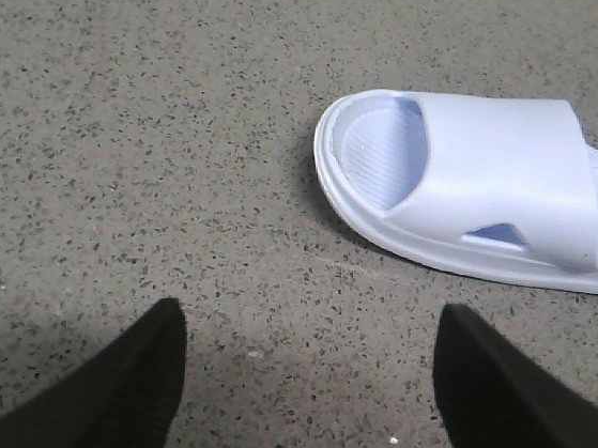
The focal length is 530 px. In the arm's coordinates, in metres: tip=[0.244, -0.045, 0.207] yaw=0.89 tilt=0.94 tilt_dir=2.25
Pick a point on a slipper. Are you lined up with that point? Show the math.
Slipper: at (478, 187)
Going straight down, the gripper lands at: (231, 408)
Error right in the image: about 0.093 m
Error up in the image: about 0.091 m
Image right, in the arm's axes = (cos(yaw), sin(yaw)) = (cos(0.89), sin(0.89)) = (0.629, 0.777)
Image up, in the arm's axes = (-sin(yaw), cos(yaw)) = (-0.777, 0.629)
Move = error right * image right + error up * image up = 0.093 * (0.629, 0.777) + 0.091 * (-0.777, 0.629) = (-0.012, 0.130) m
Target = tip + move = (0.244, -0.045) + (-0.012, 0.130) = (0.232, 0.085) m
Length of the move = sqrt((-0.012)^2 + 0.130^2) = 0.131 m
Lined up (within 0.02 m)? 0.131 >= 0.02, so no
